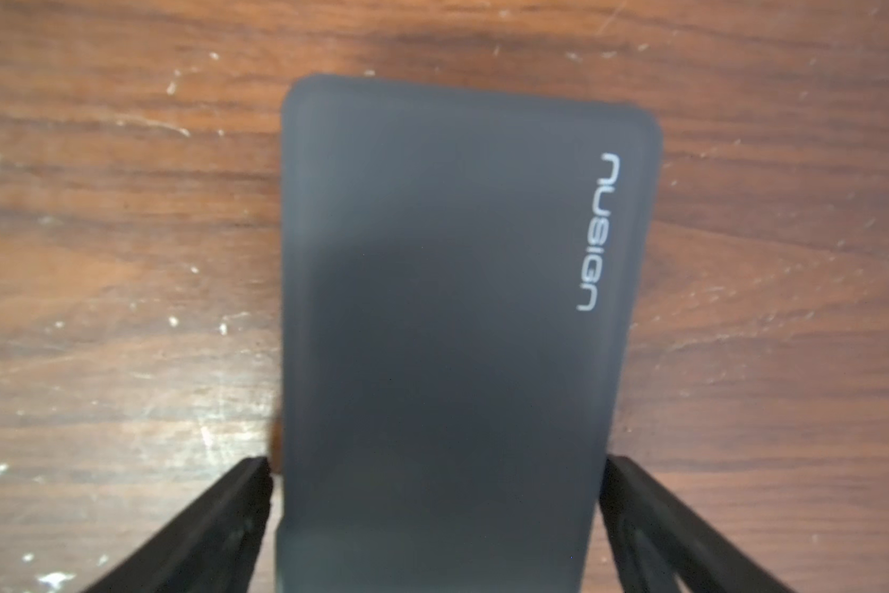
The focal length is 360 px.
Say the depth of the black case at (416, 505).
A) 0.08 metres B) 0.17 metres C) 0.03 metres
A
